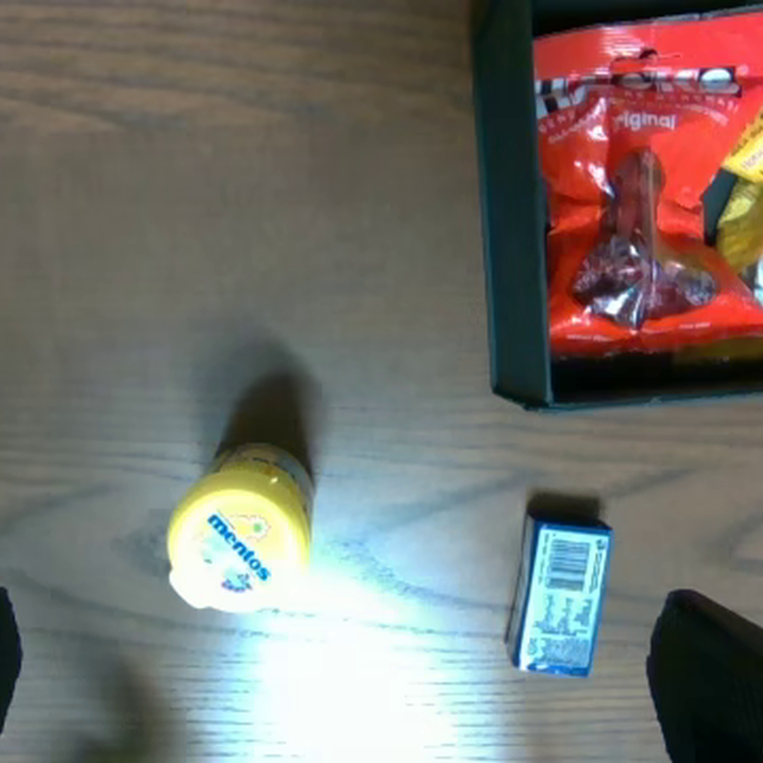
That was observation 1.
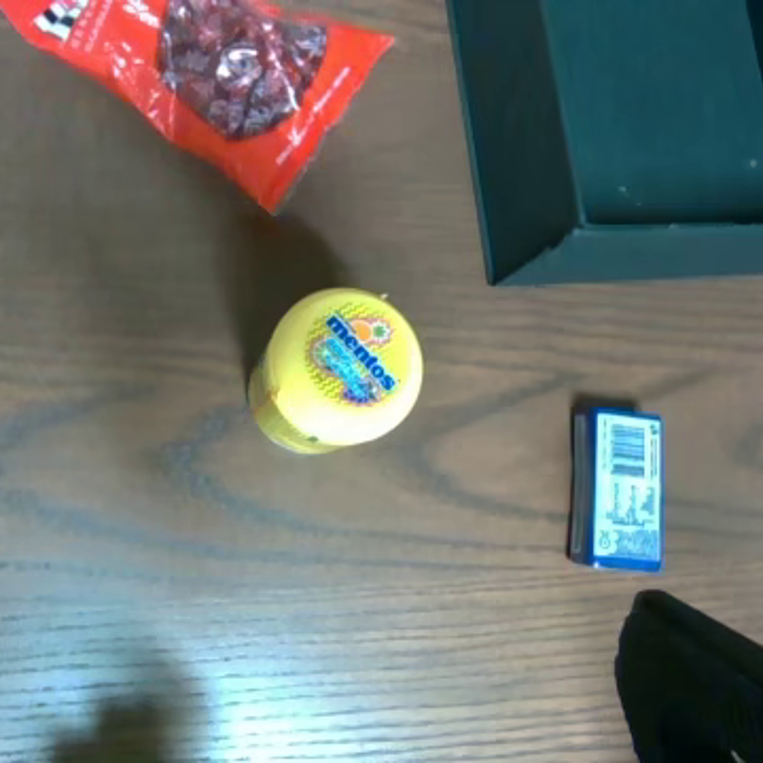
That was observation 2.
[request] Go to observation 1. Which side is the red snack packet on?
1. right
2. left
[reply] 1.
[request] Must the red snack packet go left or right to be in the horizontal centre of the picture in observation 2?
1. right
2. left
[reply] 1.
